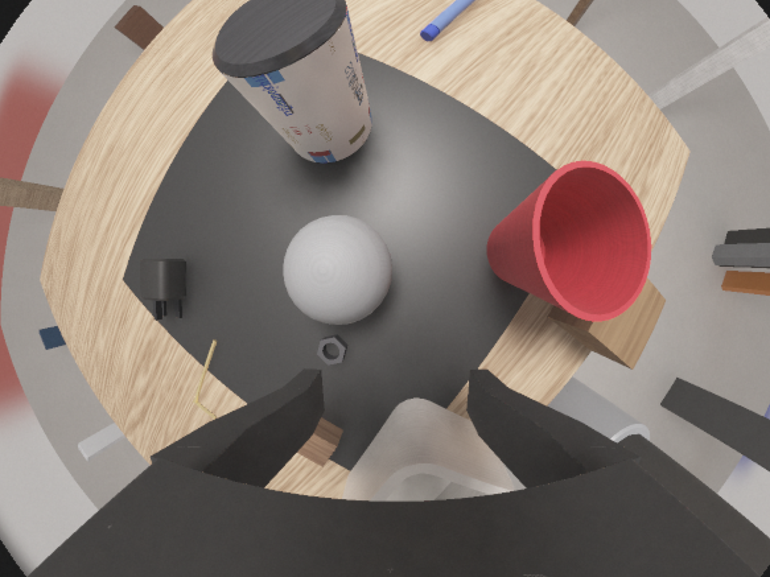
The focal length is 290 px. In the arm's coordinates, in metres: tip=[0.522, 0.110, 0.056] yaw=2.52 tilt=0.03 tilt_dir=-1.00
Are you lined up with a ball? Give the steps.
Ball: pixel (337, 270)
Going straight down, the gripper lands at: (398, 340)
Offset right in the picture ≈ -0.030 m
Offset up in the picture ≈ 0.052 m
Picture right, in the arm's axes = (cos(yaw), sin(yaw)) = (cos(2.52), sin(2.52)) = (-0.813, 0.582)
Picture up, in the arm's axes = (-sin(yaw), cos(yaw)) = (-0.582, -0.813)
Move = offset right × picture right + offset up × picture up = -0.030 × (-0.813, 0.582) + 0.052 × (-0.582, -0.813) = (-0.006, -0.060) m
Target = tip + move = (0.522, 0.110) + (-0.006, -0.060) = (0.516, 0.050) m
Distance to move = √((-0.006)² + (-0.060)²) = 0.060 m
Lined up (within 0.02 m)? 0.060 ≥ 0.02, so no
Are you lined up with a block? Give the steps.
Block: pixel (321, 442)
Going straight down, the gripper lands at: (398, 340)
Offset right in the picture ≈ -0.057 m
Offset up in the picture ≈ -0.075 m
Picture right, in the arm's axes = (cos(yaw), sin(yaw)) = (cos(2.52), sin(2.52)) = (-0.813, 0.582)
Picture up, in the arm's axes = (-sin(yaw), cos(yaw)) = (-0.582, -0.813)
Move = offset right × picture right + offset up × picture up = -0.057 × (-0.813, 0.582) + (-0.075) × (-0.582, -0.813) = (0.090, 0.028) m
Target = tip + move = (0.522, 0.110) + (0.090, 0.028) = (0.612, 0.138) m
Distance to move = √(0.090² + 0.028²) = 0.094 m
Lined up (within 0.02 m)? 0.094 ≥ 0.02, so no
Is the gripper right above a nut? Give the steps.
Nut: pixel (326, 354)
Going straight down, the gripper lands at: (398, 340)
Offset right in the picture ≈ -0.054 m
Offset up in the picture ≈ -0.010 m
Picture right, in the arm's axes = (cos(yaw), sin(yaw)) = (cos(2.52), sin(2.52)) = (-0.813, 0.582)
Picture up, in the arm's axes = (-sin(yaw), cos(yaw)) = (-0.582, -0.813)
Move = offset right × picture right + offset up × picture up = -0.054 × (-0.813, 0.582) + (-0.010) × (-0.582, -0.813) = (0.050, -0.023) m
Target = tip + move = (0.522, 0.110) + (0.050, -0.023) = (0.572, 0.087) m
Distance to move = √(0.050² + (-0.023)²) = 0.055 m
Lined up (within 0.02 m)? 0.055 ≥ 0.02, so no
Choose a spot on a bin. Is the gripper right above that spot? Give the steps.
Bin: pixel (425, 450)
Going straight down, the gripper lands at: (398, 340)
Offset right in the picture ≈ 0.016 m
Offset up in the picture ≈ -0.046 m
Picture right, in the arm's axes = (cos(yaw), sin(yaw)) = (cos(2.52), sin(2.52)) = (-0.813, 0.582)
Picture up, in the arm's axes = (-sin(yaw), cos(yaw)) = (-0.582, -0.813)
Move = offset right × picture right + offset up × picture up = 0.016 × (-0.813, 0.582) + (-0.046) × (-0.582, -0.813) = (0.014, 0.047) m
Target = tip + move = (0.522, 0.110) + (0.014, 0.047) = (0.536, 0.157) m
Distance to move = √(0.014² + 0.047²) = 0.049 m
Lined up (within 0.02 m)? 0.049 ≥ 0.02, so no
